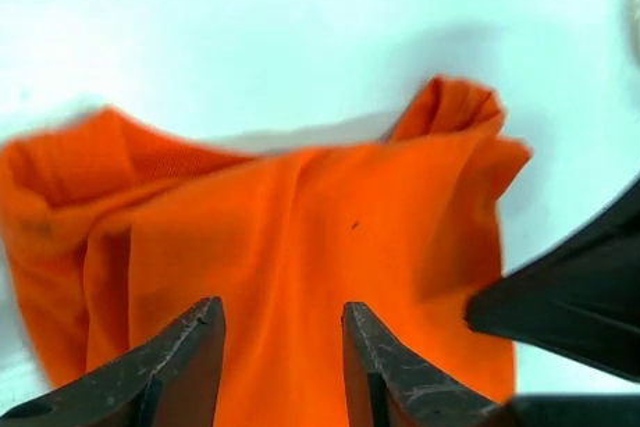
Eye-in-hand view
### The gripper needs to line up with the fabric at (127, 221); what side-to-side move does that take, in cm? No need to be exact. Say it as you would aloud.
left by five centimetres

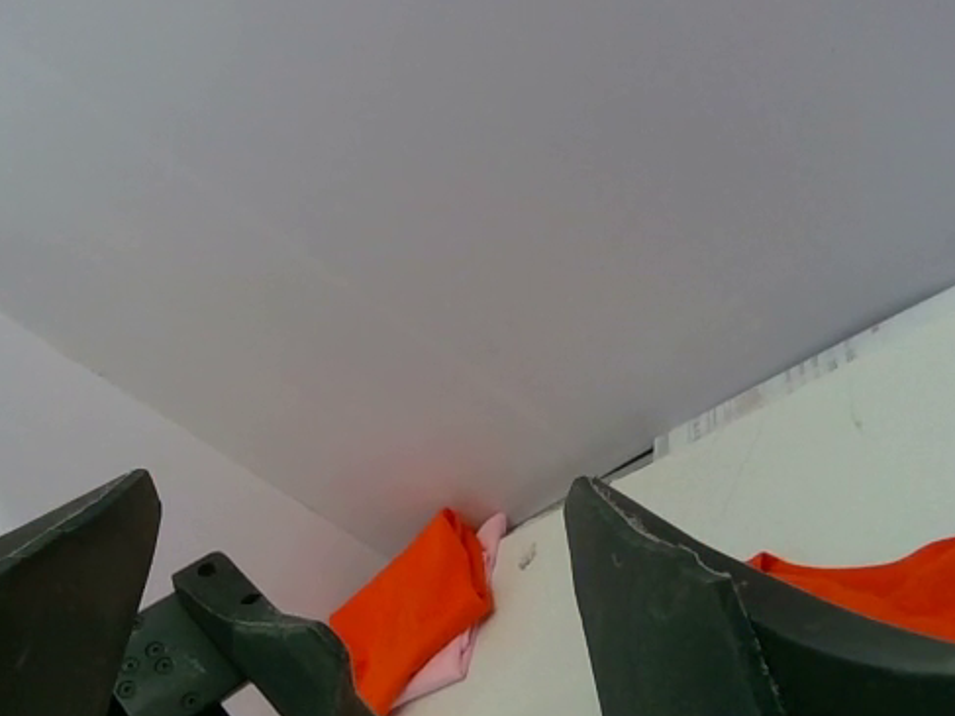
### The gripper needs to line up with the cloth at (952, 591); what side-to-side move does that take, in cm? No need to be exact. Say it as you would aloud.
right by twenty-nine centimetres

